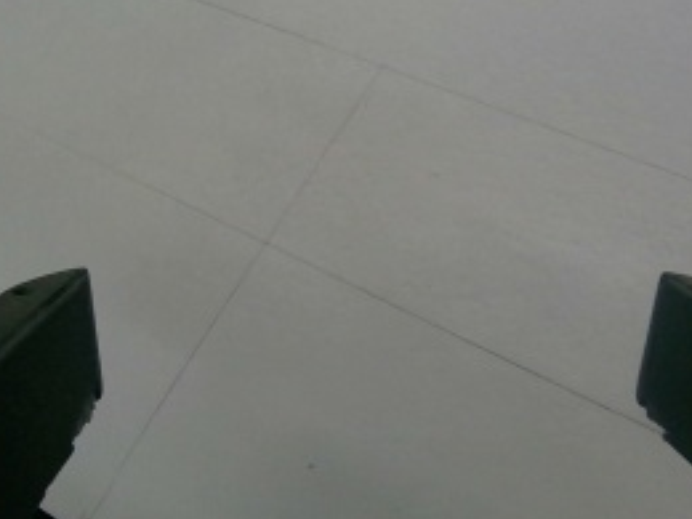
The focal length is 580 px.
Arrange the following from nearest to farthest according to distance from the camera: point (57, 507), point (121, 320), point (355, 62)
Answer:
point (57, 507) < point (121, 320) < point (355, 62)

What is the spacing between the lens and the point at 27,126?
0.759 feet

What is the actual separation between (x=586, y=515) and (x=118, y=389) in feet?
0.48

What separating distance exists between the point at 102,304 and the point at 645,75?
225 millimetres

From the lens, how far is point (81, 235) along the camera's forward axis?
8.23 inches

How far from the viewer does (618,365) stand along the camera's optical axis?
186mm

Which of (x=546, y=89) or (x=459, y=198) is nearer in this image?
(x=459, y=198)

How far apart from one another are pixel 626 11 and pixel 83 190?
235 millimetres

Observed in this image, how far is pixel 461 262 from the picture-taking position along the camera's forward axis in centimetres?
20.2

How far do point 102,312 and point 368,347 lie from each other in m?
0.09

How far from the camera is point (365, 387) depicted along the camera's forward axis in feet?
0.60

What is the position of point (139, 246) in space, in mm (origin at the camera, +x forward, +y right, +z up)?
(207, -75, 5)

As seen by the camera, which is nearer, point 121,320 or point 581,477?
point 581,477

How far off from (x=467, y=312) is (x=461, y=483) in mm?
54

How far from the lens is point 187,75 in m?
0.24

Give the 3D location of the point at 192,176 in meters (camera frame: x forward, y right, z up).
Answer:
(0.219, -0.059, 0.032)

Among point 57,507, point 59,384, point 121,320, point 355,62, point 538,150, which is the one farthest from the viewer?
point 355,62

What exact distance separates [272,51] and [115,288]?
0.393ft

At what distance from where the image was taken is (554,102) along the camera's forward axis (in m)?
0.23

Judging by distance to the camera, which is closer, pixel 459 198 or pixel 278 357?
pixel 278 357

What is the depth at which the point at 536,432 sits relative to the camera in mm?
178

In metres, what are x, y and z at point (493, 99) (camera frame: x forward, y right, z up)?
(0.232, 0.058, 0.063)

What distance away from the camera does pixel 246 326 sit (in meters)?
0.19
